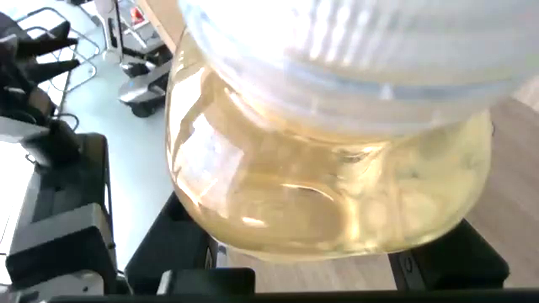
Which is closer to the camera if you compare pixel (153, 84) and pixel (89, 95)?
Pixel (153, 84).

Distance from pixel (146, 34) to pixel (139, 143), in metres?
~1.36 metres.

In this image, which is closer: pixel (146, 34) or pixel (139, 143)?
Pixel (139, 143).

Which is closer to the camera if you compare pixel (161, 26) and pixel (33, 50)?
Pixel (33, 50).

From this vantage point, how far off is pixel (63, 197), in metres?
~0.51 metres.

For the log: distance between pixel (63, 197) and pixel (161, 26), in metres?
~0.47 metres.

